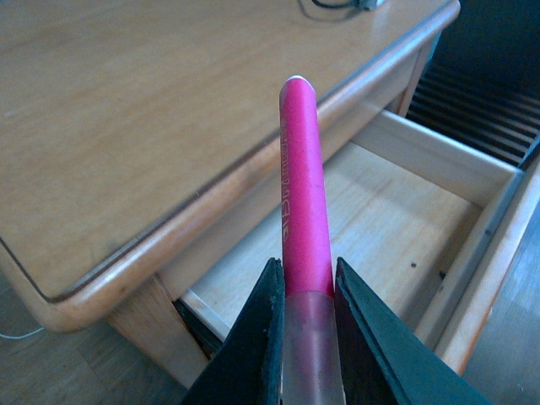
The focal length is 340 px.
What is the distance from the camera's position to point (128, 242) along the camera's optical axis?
0.574ft

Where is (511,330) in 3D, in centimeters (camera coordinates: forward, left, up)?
(63.6, -46.1, -23.5)

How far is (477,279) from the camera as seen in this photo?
277 millimetres

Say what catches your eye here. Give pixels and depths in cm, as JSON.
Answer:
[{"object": "open drawer", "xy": [396, 224], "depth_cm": 41.9}, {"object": "pink marker", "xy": [301, 189], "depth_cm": 11.6}]

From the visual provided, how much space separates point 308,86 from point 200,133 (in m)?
0.10

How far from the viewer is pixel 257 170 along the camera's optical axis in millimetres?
215

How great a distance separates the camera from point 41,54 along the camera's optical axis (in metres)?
0.30

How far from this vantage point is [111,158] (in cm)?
21.4

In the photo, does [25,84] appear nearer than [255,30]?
Yes

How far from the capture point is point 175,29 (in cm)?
32.7

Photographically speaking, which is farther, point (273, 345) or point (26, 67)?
point (26, 67)

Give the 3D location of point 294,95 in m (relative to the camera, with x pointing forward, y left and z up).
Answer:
(0.144, -0.011, 0.048)

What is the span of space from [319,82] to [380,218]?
0.719 feet

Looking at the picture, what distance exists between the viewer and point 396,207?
0.44 m

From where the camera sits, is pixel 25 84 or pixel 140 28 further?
pixel 140 28

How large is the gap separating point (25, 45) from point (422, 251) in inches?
18.27

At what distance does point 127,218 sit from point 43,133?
0.11 meters

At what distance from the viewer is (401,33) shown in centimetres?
32.5
